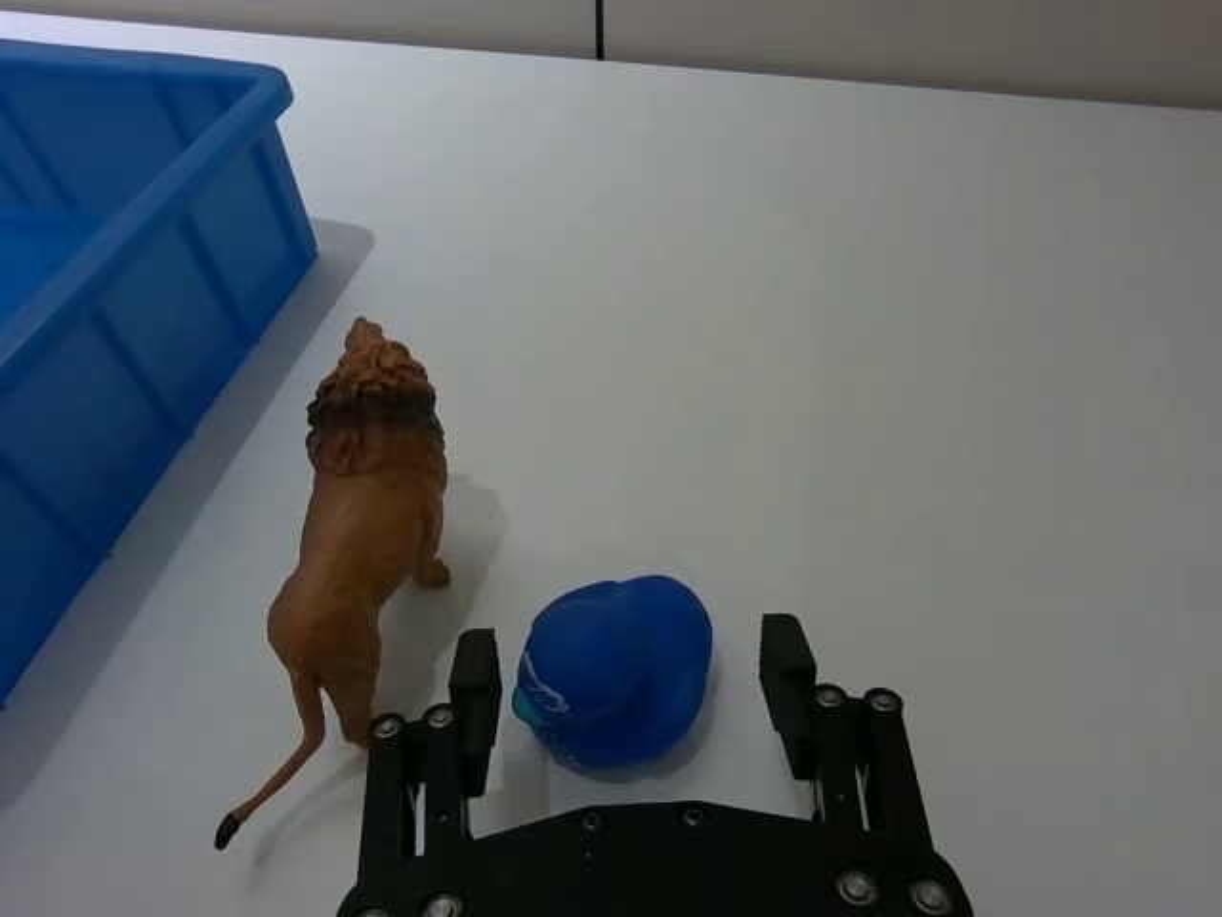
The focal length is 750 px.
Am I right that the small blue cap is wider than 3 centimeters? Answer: Yes
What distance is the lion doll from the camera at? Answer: 17.5 centimeters
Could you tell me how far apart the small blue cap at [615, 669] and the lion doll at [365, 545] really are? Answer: 6.5 centimeters
